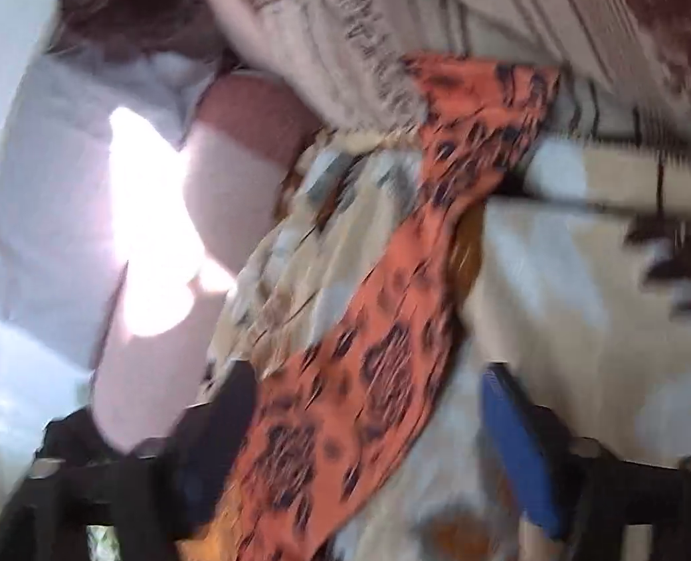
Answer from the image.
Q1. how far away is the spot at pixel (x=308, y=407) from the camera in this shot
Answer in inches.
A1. 13.6 inches

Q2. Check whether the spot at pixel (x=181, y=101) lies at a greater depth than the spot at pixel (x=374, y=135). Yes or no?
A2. yes

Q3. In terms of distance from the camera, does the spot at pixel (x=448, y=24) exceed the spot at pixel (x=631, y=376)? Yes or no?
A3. yes

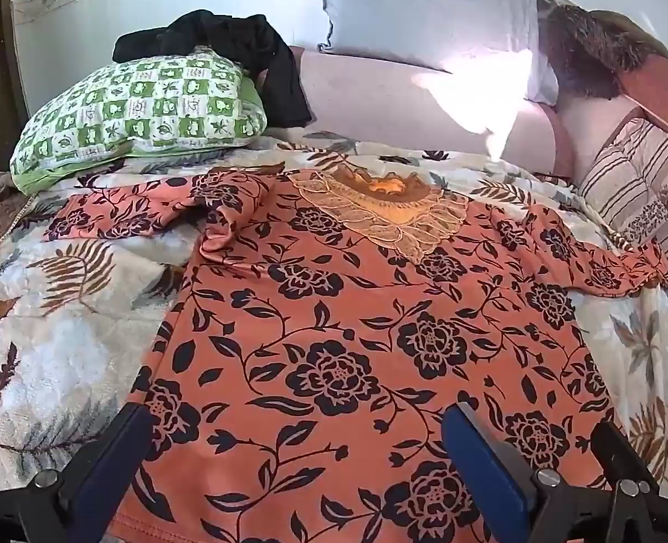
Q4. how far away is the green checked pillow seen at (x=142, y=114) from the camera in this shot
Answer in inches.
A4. 18.4 inches

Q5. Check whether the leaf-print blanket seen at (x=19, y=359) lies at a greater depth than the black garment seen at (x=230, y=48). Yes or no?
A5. no

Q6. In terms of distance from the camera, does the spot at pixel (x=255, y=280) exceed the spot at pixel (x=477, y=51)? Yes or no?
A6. no

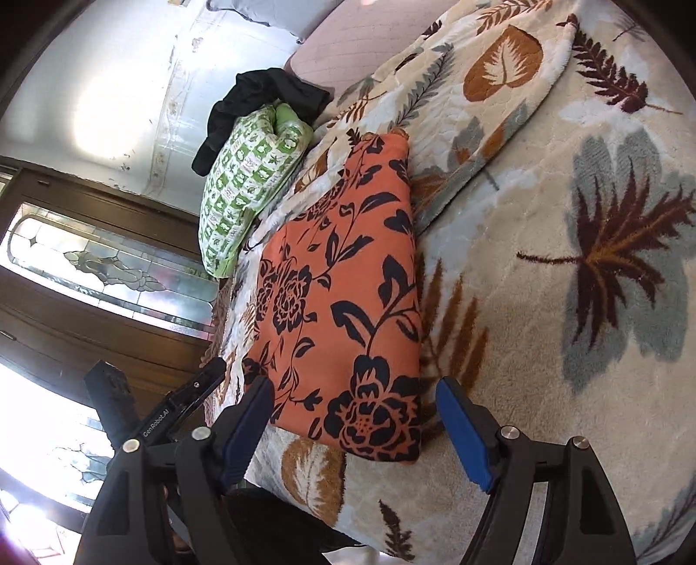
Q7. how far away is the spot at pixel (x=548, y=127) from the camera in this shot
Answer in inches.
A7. 5.2 inches

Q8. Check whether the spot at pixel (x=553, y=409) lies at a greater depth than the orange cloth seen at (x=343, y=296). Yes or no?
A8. no

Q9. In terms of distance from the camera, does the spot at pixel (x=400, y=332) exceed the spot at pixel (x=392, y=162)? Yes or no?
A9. no

